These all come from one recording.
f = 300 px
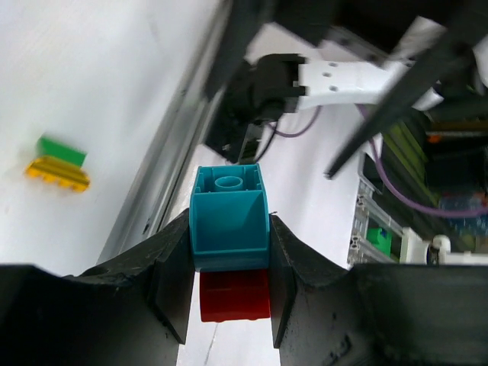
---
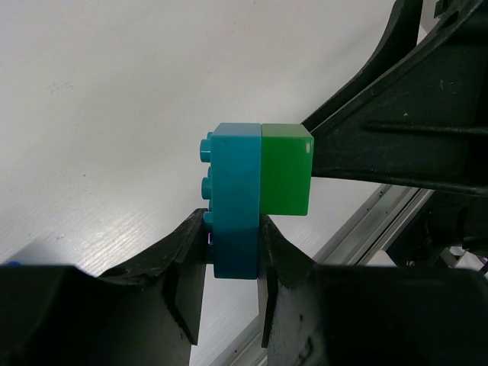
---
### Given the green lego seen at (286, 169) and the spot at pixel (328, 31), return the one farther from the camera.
the spot at pixel (328, 31)

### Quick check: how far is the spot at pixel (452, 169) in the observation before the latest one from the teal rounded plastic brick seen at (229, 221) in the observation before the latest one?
about 434.5 centimetres

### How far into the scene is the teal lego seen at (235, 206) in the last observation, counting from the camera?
about 12.0 centimetres

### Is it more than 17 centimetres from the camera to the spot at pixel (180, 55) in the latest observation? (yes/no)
yes

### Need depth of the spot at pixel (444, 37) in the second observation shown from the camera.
about 11.0 centimetres

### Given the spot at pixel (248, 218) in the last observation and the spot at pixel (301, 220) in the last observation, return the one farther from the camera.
the spot at pixel (301, 220) in the last observation

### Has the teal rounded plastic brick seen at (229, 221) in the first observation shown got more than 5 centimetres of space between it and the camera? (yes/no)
yes

